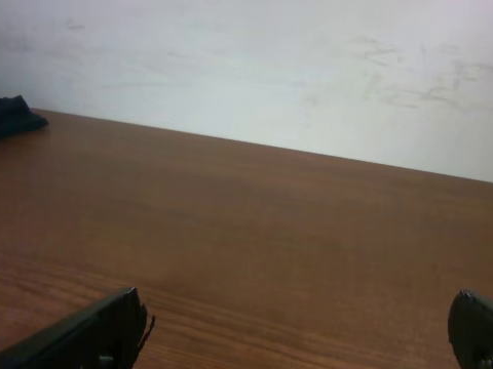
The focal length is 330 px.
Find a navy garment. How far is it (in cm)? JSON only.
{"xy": [3, 118], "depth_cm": 56.3}
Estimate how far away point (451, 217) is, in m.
0.47
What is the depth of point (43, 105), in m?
0.69
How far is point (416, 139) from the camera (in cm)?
58.3
